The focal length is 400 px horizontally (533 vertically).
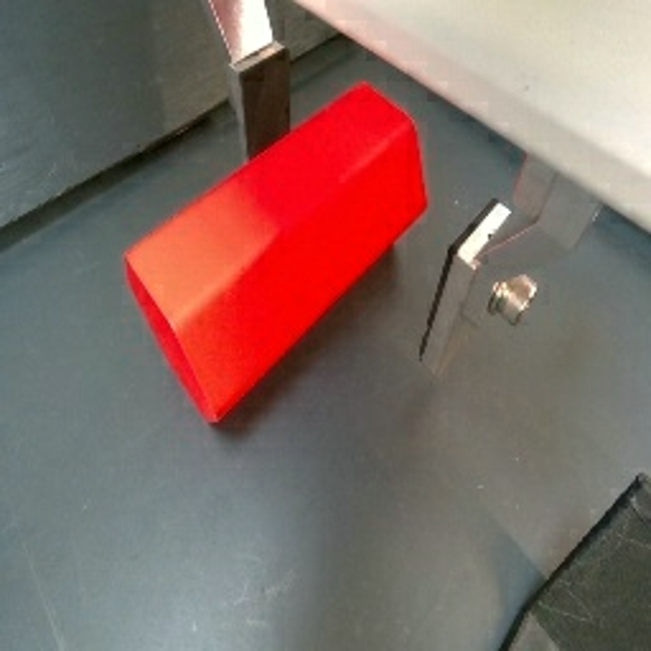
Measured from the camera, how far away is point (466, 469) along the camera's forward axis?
0.134 metres

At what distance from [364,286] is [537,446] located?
0.078 metres

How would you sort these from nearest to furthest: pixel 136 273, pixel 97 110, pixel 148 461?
pixel 136 273, pixel 148 461, pixel 97 110

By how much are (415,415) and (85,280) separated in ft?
0.453

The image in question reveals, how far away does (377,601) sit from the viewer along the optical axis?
0.116 metres

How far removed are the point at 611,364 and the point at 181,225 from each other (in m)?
0.162

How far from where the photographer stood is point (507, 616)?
0.377 feet

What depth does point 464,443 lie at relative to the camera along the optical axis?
0.138 m

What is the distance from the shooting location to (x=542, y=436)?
0.140 metres

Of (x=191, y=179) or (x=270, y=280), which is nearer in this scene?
(x=270, y=280)

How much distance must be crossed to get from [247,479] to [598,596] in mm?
100

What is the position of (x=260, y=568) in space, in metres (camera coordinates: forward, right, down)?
(0.119, -0.017, 0.054)

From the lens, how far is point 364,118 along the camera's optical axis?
14.2cm

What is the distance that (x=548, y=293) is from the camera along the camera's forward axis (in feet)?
0.551

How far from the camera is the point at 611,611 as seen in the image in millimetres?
100

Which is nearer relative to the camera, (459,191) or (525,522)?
(525,522)

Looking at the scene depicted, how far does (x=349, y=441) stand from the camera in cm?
13.7

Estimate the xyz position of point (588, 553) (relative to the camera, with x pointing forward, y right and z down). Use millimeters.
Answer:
(102, 70, 44)

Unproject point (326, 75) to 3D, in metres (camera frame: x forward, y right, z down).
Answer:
(0.234, 0.005, -0.112)

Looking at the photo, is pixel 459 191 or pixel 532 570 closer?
pixel 532 570

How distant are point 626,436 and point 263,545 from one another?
13.0 cm

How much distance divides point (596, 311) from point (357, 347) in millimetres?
102

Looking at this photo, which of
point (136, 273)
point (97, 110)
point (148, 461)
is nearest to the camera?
point (136, 273)
